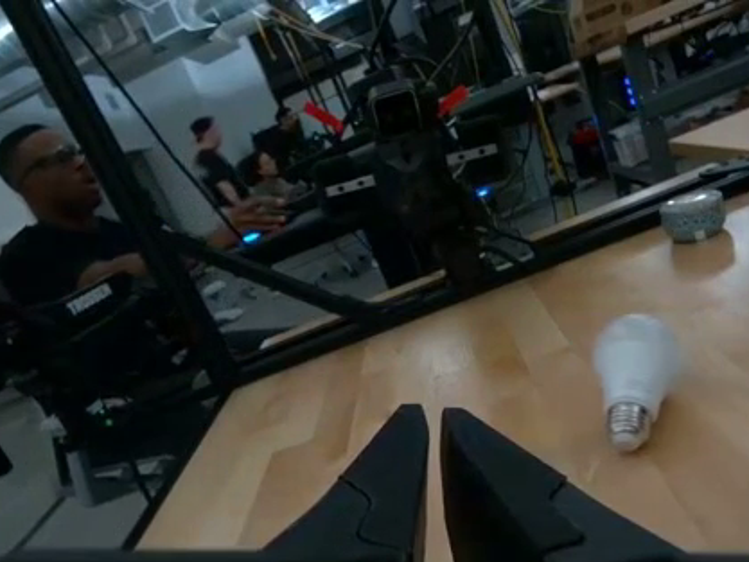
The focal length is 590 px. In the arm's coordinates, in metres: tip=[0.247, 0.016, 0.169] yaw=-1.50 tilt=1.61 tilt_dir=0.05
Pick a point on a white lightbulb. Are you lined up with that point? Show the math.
White lightbulb: pixel (636, 347)
Where the gripper would land if lowered vertically: below the picture
Gap right in the picture ~ 0.121 m
Gap up in the picture ~ 0.276 m
Picture right, in the arm's axes = (cos(yaw), sin(yaw)) = (cos(-1.50), sin(-1.50)) = (0.071, -0.997)
Picture up, in the arm's axes = (-sin(yaw), cos(yaw)) = (0.997, 0.071)
Move = gap right * picture right + gap up * picture up = 0.121 * (0.071, -0.997) + 0.276 * (0.997, 0.071) = (0.284, -0.101) m
Target = tip + move = (0.247, 0.016) + (0.284, -0.101) = (0.531, -0.085) m
Distance to move = sqrt(0.284**2 + (-0.101)**2) = 0.301 m
Lined up (within 0.02 m)? 0.301 >= 0.02, so no
